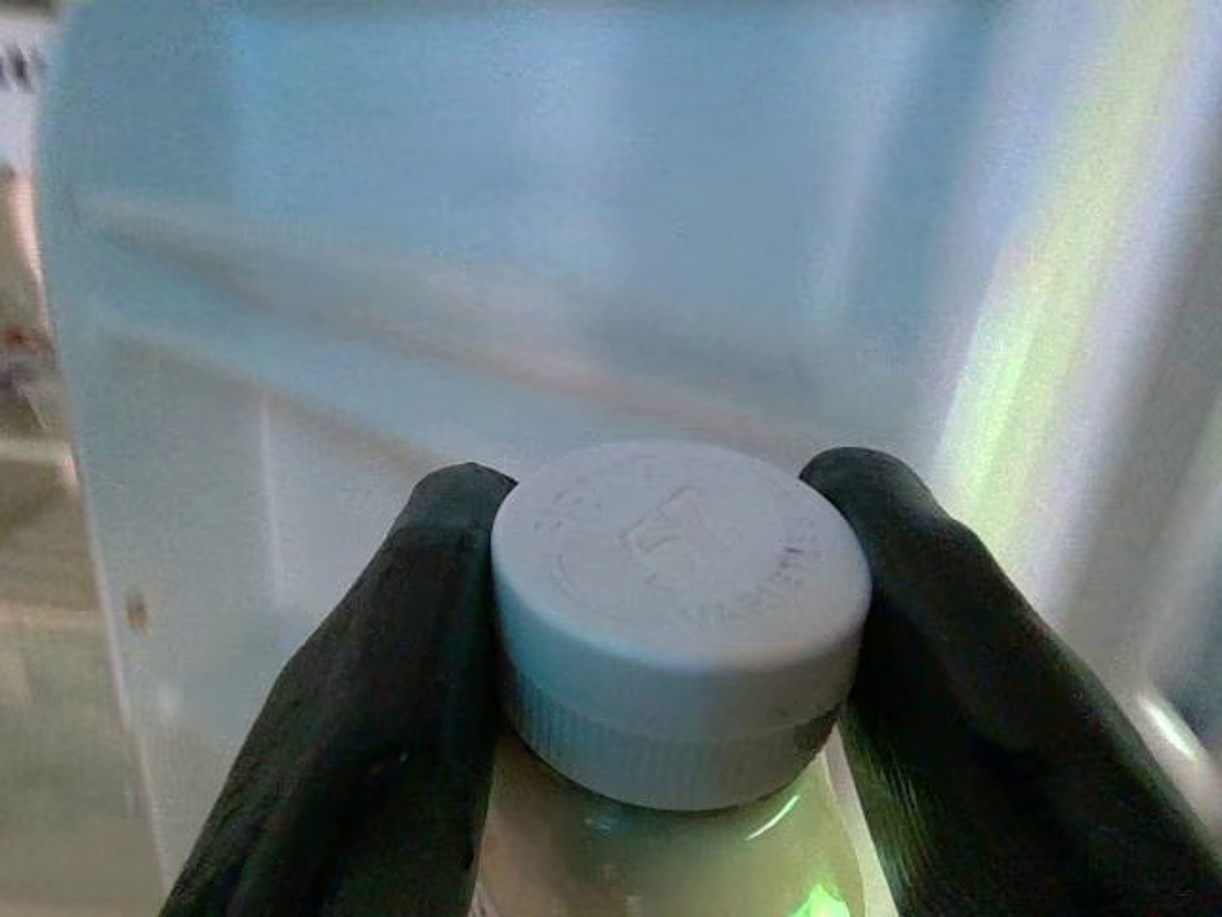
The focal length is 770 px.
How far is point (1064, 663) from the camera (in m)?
0.061
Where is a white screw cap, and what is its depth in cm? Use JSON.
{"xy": [684, 587], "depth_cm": 6.9}
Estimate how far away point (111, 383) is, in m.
0.312
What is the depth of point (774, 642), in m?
0.064
